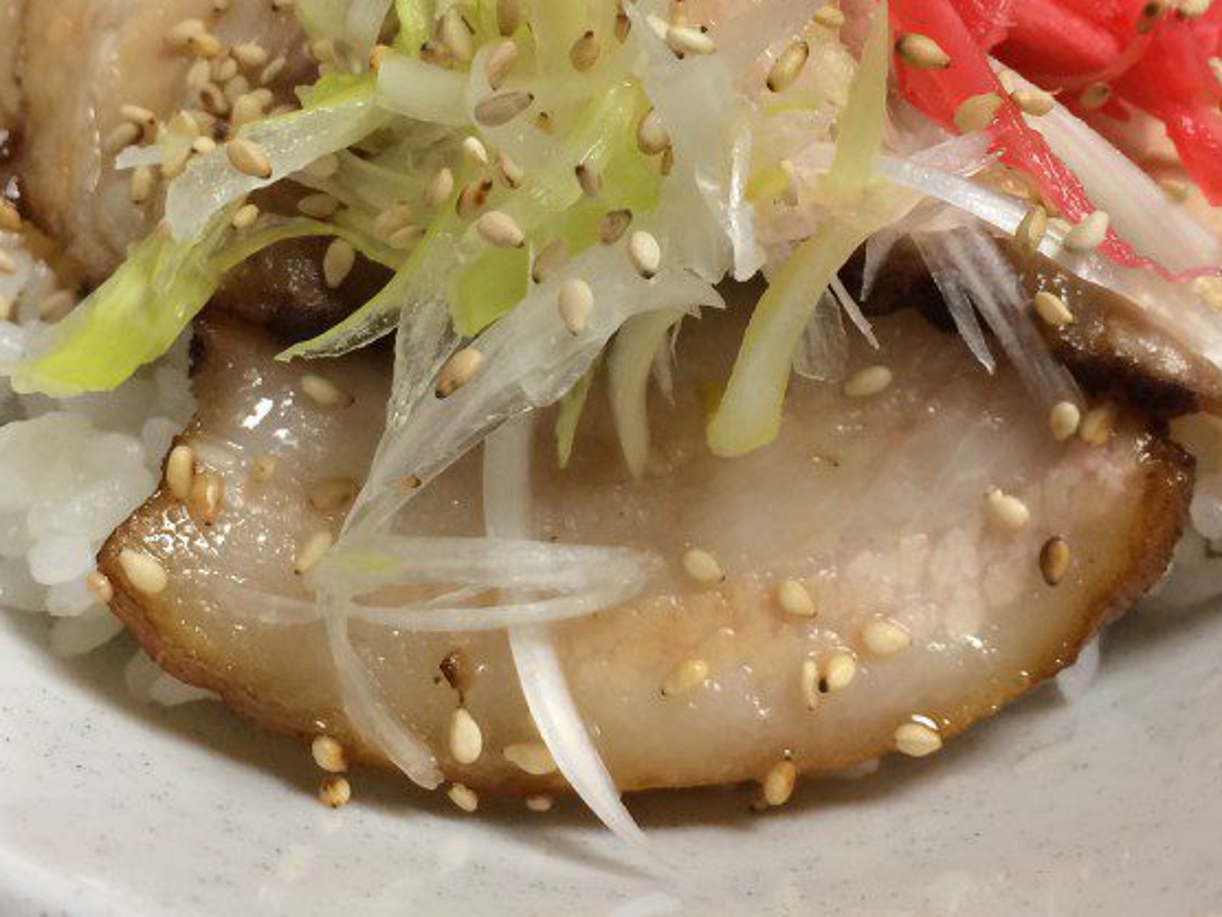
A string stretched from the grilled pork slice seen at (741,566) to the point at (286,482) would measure 35mm.
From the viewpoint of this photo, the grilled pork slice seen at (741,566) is 180mm away.
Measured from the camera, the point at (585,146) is 174mm away.
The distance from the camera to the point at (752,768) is 175mm.
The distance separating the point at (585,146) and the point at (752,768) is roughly 46mm.
